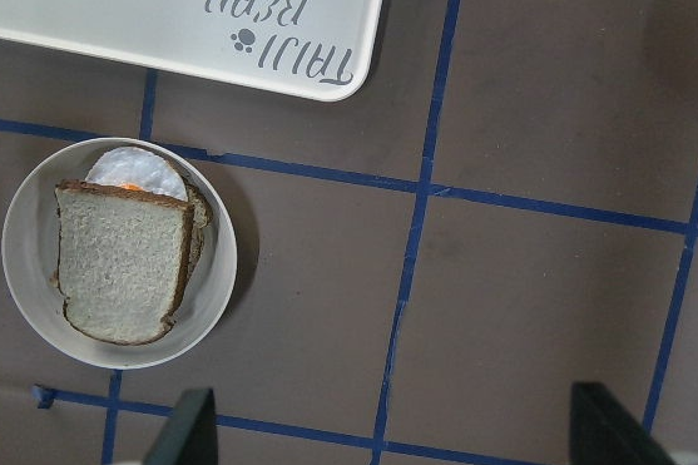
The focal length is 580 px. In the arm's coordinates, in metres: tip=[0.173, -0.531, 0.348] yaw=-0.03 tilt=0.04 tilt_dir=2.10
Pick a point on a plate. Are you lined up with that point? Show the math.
Plate: pixel (30, 241)
Spot straight below the gripper: (371, 232)
Offset right in the picture ≈ -0.296 m
Offset up in the picture ≈ -0.002 m
Picture right, in the arm's axes = (cos(yaw), sin(yaw)) = (cos(-0.03), sin(-0.03)) = (1.000, -0.030)
Picture up, in the arm's axes = (-sin(yaw), cos(yaw)) = (0.030, 1.000)
Move = offset right × picture right + offset up × picture up = -0.296 × (1.000, -0.030) + (-0.002) × (0.030, 1.000) = (-0.296, 0.007) m
Target = tip + move = (0.173, -0.531) + (-0.296, 0.007) = (-0.123, -0.524) m
Distance to move = √((-0.296)² + 0.007²) = 0.296 m
Lined up (within 0.02 m)? 0.296 ≥ 0.02, so no
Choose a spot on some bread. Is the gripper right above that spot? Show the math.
Bread: pixel (124, 238)
Spot straight below the gripper: (371, 232)
Offset right in the picture ≈ -0.200 m
Offset up in the picture ≈ 0.004 m
Picture right, in the arm's axes = (cos(yaw), sin(yaw)) = (cos(-0.03), sin(-0.03)) = (1.000, -0.030)
Picture up, in the arm's axes = (-sin(yaw), cos(yaw)) = (0.030, 1.000)
Move = offset right × picture right + offset up × picture up = -0.200 × (1.000, -0.030) + 0.004 × (0.030, 1.000) = (-0.200, 0.010) m
Target = tip + move = (0.173, -0.531) + (-0.200, 0.010) = (-0.027, -0.521) m
Distance to move = √((-0.200)² + 0.010²) = 0.200 m
Lined up (within 0.02 m)? 0.200 ≥ 0.02, so no
